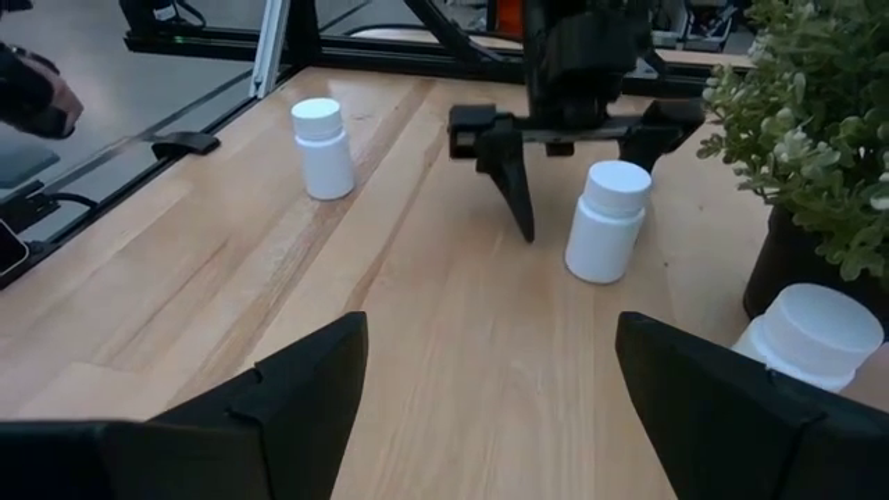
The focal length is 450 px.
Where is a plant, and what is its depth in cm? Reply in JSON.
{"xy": [800, 113], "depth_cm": 18.0}
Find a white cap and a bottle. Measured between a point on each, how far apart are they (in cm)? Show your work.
White cap: at (618, 179), depth ≈ 25.8 cm
Bottle: at (609, 214), depth ≈ 26.1 cm
Offset in the image plane ≈ 2.0 cm
Depth offset = 26.1 - 25.8 = 0.3 cm
Total distance = √(offset in the image plane² + depth offset²) = √(2.0² + 0.3²) = 2.0 cm
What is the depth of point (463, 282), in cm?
29.6
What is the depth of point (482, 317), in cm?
27.4
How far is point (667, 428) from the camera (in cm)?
8.6
